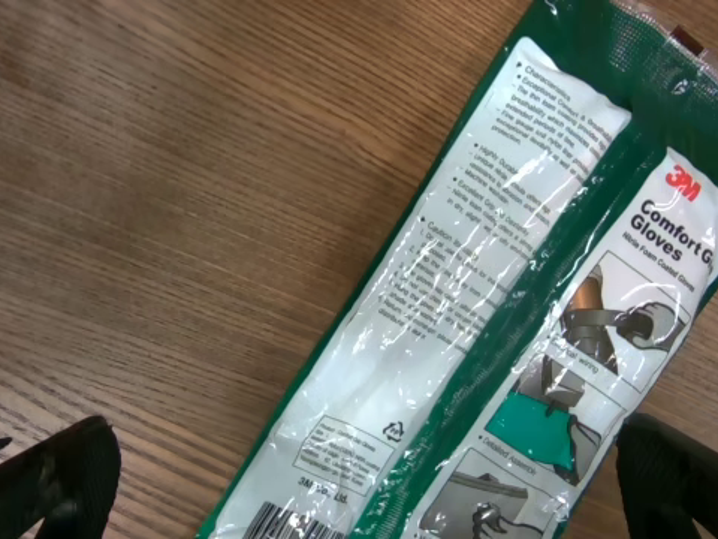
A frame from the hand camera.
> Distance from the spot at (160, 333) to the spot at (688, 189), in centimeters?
21.3 cm
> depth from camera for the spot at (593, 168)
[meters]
0.184 m
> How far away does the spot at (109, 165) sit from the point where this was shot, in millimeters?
177 mm
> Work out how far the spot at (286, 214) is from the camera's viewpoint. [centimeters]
18.6 cm
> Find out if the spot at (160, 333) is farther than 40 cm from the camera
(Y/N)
N
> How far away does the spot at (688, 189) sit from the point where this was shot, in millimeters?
188 mm
